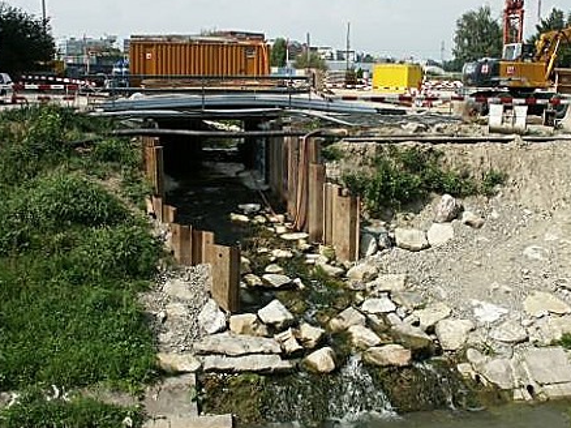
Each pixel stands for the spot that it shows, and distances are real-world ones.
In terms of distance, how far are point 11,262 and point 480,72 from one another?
18757 millimetres

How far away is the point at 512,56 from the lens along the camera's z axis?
3243 cm

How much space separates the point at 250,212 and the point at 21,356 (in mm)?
10292

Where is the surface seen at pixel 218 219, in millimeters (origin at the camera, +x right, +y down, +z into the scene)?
(-1883, 160, 19604)

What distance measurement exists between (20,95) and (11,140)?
7.04m

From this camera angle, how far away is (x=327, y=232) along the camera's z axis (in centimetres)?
1714

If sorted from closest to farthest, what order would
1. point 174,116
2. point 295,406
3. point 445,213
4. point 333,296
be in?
point 295,406, point 333,296, point 445,213, point 174,116

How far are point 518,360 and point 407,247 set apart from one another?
16.1 feet

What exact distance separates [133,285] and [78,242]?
181 centimetres

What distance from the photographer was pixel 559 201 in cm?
1756

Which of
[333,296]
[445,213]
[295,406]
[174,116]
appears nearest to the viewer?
[295,406]

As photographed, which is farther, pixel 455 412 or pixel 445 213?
pixel 445 213

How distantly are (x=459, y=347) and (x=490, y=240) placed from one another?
15.0 feet

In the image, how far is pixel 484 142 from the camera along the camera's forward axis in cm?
1919

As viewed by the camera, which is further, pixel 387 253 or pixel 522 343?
pixel 387 253

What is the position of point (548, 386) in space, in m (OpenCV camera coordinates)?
(4.24, 2.78, 11.36)

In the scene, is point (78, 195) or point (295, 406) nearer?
point (295, 406)

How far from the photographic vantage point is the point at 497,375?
458 inches

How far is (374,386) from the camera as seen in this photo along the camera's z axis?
37.4ft

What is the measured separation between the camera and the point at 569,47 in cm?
3193

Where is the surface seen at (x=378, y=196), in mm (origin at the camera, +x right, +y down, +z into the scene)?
(2367, -450, 17684)

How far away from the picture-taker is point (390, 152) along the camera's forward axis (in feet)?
62.1

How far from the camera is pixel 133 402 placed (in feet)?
34.0
